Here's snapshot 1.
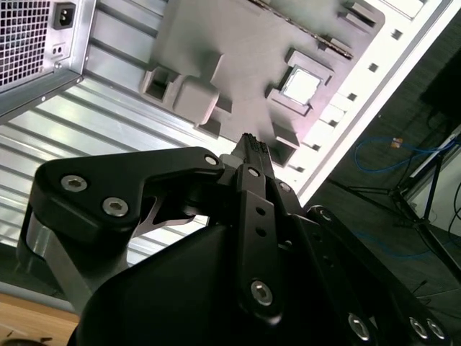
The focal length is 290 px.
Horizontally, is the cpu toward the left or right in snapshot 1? right
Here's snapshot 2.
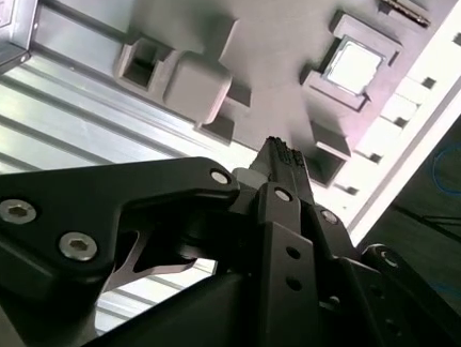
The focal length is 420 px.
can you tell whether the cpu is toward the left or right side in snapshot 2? right
